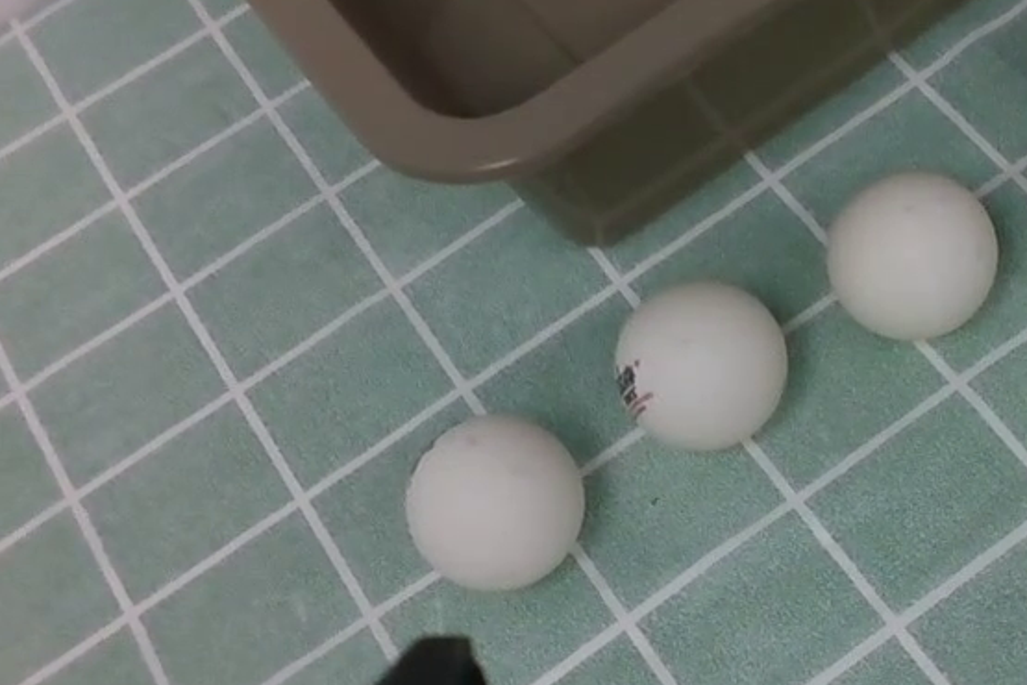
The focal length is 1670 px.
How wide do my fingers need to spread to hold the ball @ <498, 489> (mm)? 39 mm
